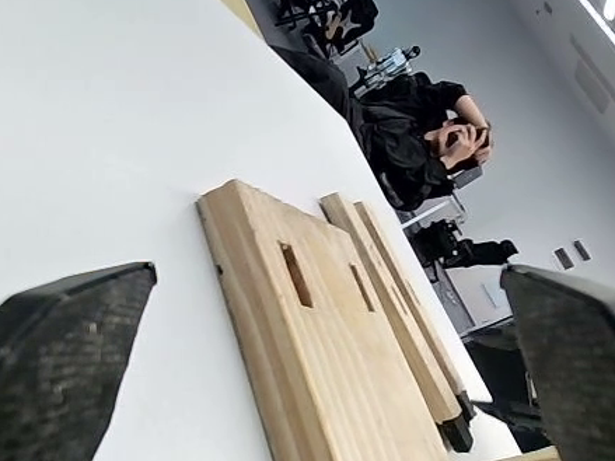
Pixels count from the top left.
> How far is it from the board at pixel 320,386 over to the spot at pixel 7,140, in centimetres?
14.6
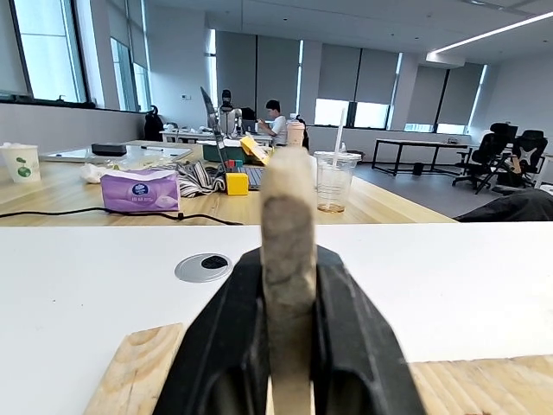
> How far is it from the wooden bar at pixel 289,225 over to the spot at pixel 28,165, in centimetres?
71.9
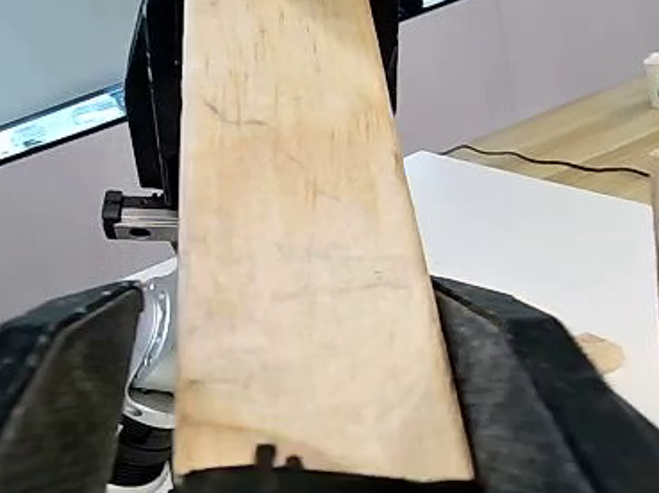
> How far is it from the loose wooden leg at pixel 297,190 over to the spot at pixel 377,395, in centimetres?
3.6
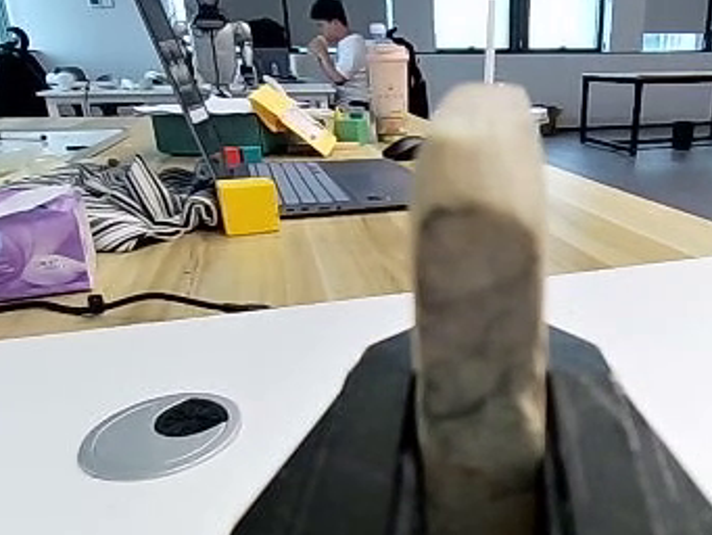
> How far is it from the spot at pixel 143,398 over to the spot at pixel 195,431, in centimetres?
3.1
